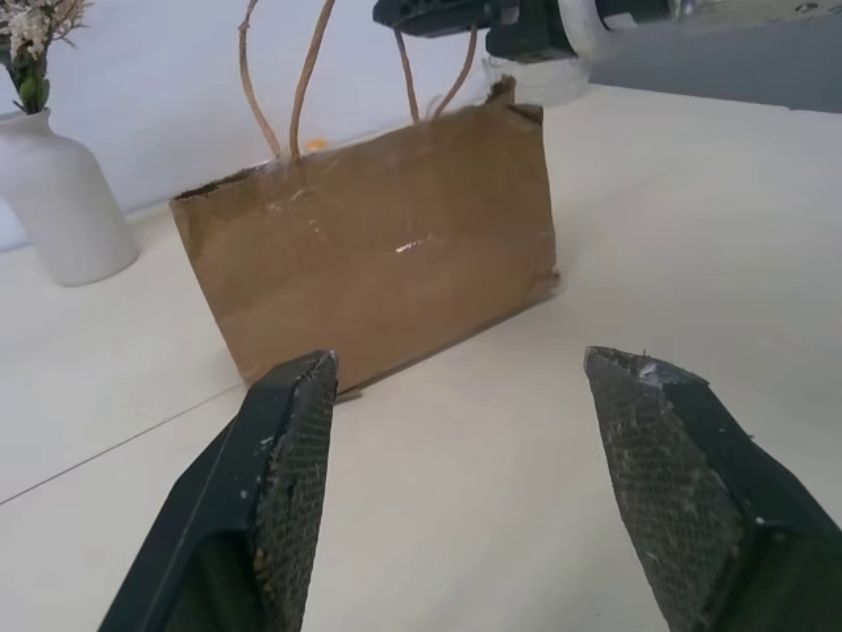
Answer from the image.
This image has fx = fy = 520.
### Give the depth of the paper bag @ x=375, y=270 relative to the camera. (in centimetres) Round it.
29

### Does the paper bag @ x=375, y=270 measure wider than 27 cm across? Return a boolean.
false

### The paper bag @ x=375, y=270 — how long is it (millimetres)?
199

